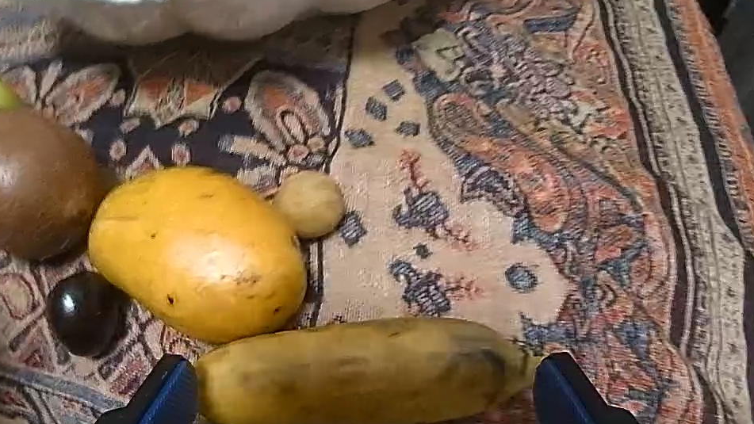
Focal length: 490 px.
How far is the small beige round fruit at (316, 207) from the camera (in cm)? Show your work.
True size ≈ 2.3 cm
Opposite edges: (290, 175), (334, 230)
Size in pixels = sqrt((334 - 290)^2 + (230 - 175)^2) = 70 px
Distance = focal length * true size / size in pixels = 490 * 2.3 / 70 = 16.1 cm
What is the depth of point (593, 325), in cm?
14.5
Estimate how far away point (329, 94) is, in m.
0.191
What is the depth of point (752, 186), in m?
0.173
